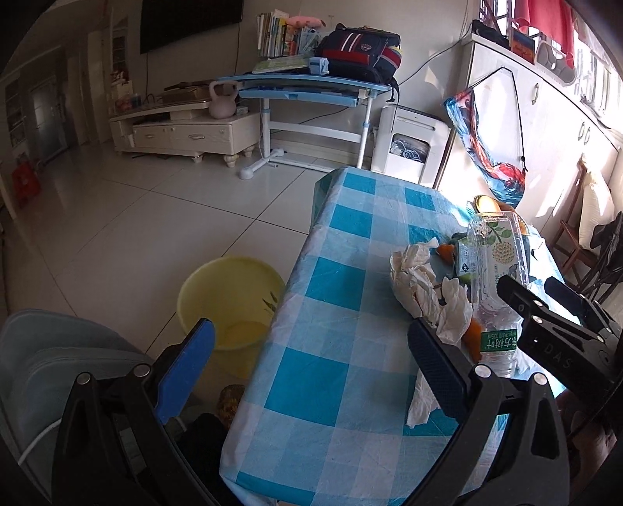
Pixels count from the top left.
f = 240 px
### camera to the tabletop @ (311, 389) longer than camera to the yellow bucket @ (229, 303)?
No

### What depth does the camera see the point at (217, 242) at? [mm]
891 millimetres

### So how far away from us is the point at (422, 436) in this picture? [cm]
13.4 centimetres

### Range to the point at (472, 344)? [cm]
18.2 centimetres

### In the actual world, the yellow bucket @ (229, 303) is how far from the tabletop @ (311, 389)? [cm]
45.1 centimetres

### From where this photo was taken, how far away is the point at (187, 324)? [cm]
38.7 centimetres

